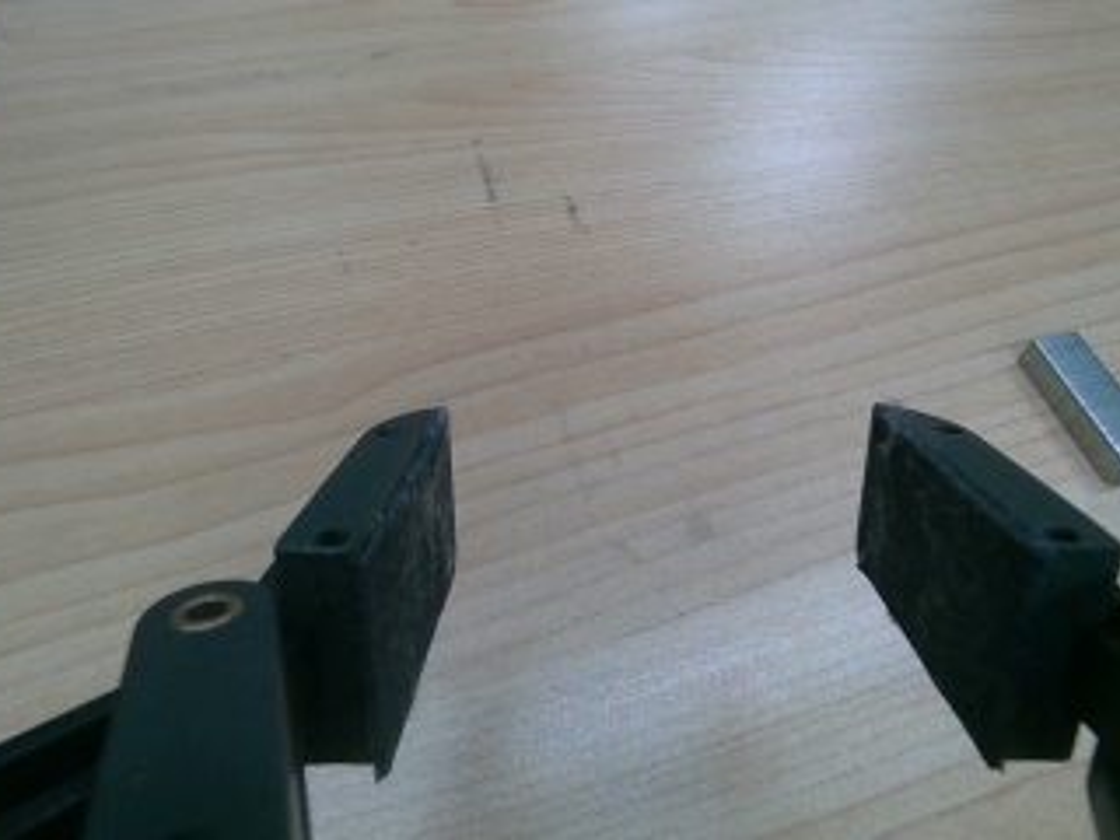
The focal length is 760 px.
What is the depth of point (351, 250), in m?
0.201
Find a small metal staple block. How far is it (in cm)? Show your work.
Location: (1097, 407)
Endpoints: (1065, 425), (1118, 385)
Size in the image = sqrt((1118 - 1065)^2 + (425 - 385)^2) = 66 px
Actual size: about 1.5 cm
Depth = focal length * actual size / size in the image = 760 * 1.5 / 66 = 17.3 cm
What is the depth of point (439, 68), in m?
0.249
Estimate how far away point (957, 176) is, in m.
0.224
